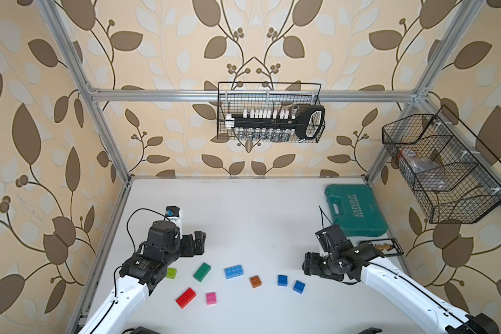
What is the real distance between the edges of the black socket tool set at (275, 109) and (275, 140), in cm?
10.7
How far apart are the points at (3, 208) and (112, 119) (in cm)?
54.6
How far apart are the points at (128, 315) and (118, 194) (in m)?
0.846
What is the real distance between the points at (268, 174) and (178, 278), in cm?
65.7
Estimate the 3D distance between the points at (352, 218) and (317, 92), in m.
0.503
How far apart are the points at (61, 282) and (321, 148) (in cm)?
111.2
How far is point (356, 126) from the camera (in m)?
1.046
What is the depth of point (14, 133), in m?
0.642
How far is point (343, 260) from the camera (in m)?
0.591
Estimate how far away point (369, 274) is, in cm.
54.8
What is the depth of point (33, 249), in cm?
71.0
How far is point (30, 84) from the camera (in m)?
0.694
